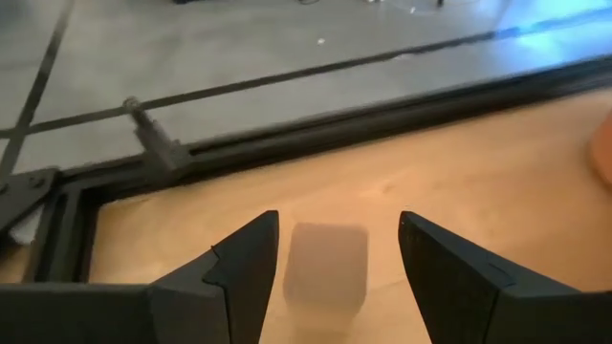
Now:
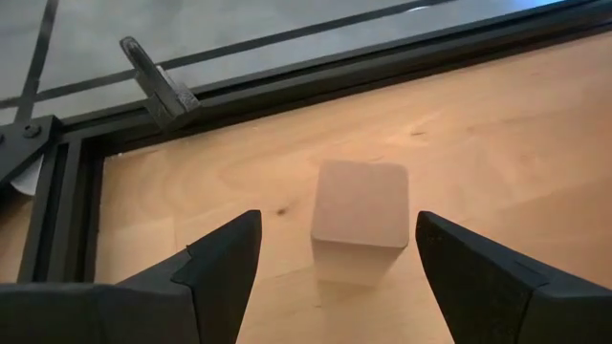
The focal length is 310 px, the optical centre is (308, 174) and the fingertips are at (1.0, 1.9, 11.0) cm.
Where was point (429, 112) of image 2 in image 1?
[400, 169]
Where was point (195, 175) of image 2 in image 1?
[183, 224]
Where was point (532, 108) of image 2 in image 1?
[493, 167]
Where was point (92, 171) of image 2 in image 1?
[87, 219]
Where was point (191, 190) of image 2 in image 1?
[179, 238]
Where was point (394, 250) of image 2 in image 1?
[354, 303]
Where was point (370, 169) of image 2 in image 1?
[337, 231]
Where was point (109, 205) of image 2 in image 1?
[100, 252]
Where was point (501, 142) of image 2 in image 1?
[464, 198]
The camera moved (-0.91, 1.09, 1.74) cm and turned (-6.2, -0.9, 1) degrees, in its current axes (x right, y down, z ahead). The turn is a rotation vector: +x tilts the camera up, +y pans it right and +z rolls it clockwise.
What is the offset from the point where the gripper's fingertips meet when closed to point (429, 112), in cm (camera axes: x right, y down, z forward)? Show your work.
Match in image 1: (400, 169)
Lens distortion: small
With the camera's turn undone = (400, 169) rotated by (6.2, 0.9, -1) degrees = (406, 133)
Shift in x = 406 − 429 = -23 px
Pixels from centre = 406 − 308 = 98 px
Depth = (focal length × move right − pixels from centre × move ahead) / shift = (310 × (-0.91) − 98 × 1.74) / (-23) = (-282.1 − 170.52) / (-23) = -452.62 / (-23) = 19.7 cm
Right of the camera = (x − centre x) × depth / focal length = (429 − 308) × 19.7 / 310 = 7.7 cm
Down from the camera = (y − centre y) × depth / focal length = (112 − 174) × 19.7 / 310 = -3.9 cm
From the fingertips = (right, down, depth) − fingertips = (7.7, -3.9, 19.7) − (1.0, 1.9, 11.0) = (6.7, -5.8, 8.7) cm
If I closed now, would that point be between the fingertips? no
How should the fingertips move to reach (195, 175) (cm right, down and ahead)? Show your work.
Match in image 1: (183, 224)
Lens distortion: small
With the camera's turn undone = (183, 224) rotated by (6.2, 0.9, -1) degrees = (191, 192)
Shift in y = 192 − 175 = 17 px
Pixels from centre = 192 − 174 = 18 px
Depth = (focal length × move down − pixels from centre × move ahead) / shift = (310 × 1.09 − 18 × 1.74) / 17 = (337.9 − 31.32) / 17 = 306.58 / 17 = 18.0 cm
Right of the camera = (x − centre x) × depth / focal length = (195 − 308) × 18.0 / 310 = -6.6 cm
Down from the camera = (y − centre y) × depth / focal length = (175 − 174) × 18.0 / 310 = 0.1 cm
From the fingertips = (right, down, depth) − fingertips = (-6.6, 0.1, 18.0) − (1.0, 1.9, 11.0) = (-7.6, -1.8, 7.0) cm
If I closed now, would that point be between the fingertips? no
